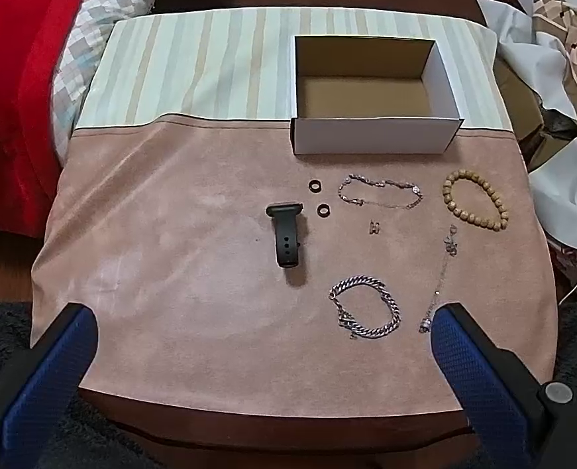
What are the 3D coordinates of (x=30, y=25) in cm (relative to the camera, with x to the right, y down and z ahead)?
(-39.2, -30.8, 46.4)

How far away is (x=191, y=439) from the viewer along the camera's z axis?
351 mm

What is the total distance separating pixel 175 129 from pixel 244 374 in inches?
11.17

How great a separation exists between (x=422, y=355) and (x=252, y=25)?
48.1 centimetres

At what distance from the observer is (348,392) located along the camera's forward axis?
36.6cm

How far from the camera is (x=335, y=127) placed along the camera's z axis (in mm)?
402

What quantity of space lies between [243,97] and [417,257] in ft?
0.917

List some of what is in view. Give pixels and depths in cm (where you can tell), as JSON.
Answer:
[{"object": "slim chain", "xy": [441, 278]}, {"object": "thin silver bracelet", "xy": [379, 191]}, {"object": "empty white box", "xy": [371, 134], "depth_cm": 41.4}, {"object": "chunky silver chain bracelet", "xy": [366, 308]}, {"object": "wooden bead bracelet", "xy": [473, 196]}, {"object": "tiny earring", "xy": [373, 226], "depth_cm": 42.0}]

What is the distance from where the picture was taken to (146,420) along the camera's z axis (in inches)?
13.94

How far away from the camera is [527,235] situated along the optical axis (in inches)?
16.38

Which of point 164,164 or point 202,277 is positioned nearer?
point 202,277

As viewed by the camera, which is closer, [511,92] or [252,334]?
[252,334]

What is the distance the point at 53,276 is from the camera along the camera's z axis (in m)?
0.399

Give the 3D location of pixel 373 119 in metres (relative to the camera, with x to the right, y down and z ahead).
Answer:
(0.086, -0.113, 0.389)

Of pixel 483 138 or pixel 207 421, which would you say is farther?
pixel 483 138

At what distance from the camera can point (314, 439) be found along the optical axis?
35.4 cm

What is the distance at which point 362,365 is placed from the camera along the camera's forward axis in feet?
1.232

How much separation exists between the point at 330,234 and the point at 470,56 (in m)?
0.349
